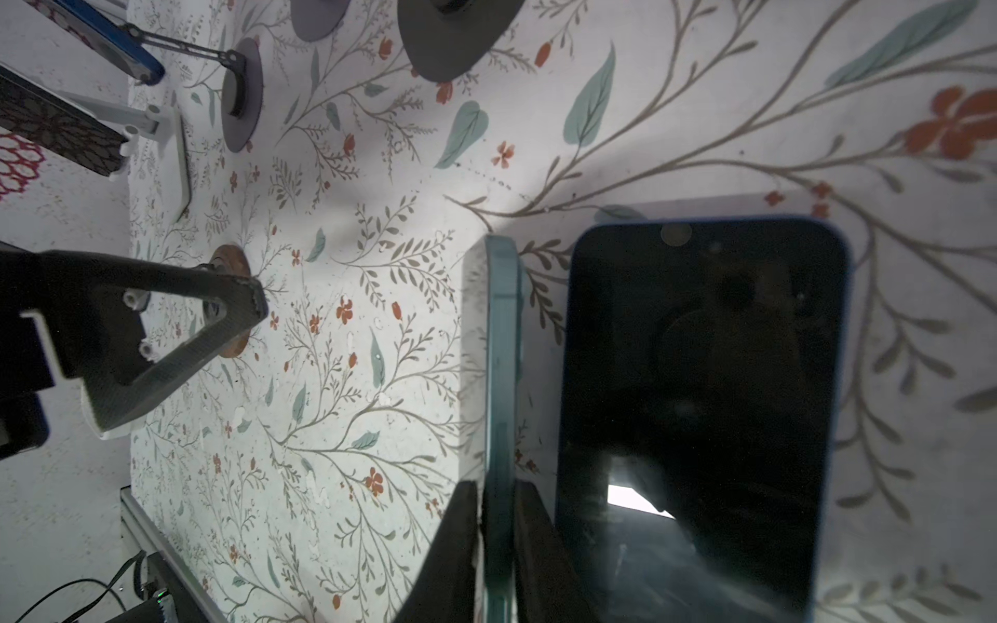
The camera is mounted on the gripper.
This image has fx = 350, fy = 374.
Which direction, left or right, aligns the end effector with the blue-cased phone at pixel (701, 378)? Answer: right
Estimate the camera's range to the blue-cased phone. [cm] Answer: 10.2 cm
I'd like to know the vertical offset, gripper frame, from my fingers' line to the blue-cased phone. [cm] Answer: up by 2.5 cm
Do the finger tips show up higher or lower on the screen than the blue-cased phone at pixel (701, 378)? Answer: lower
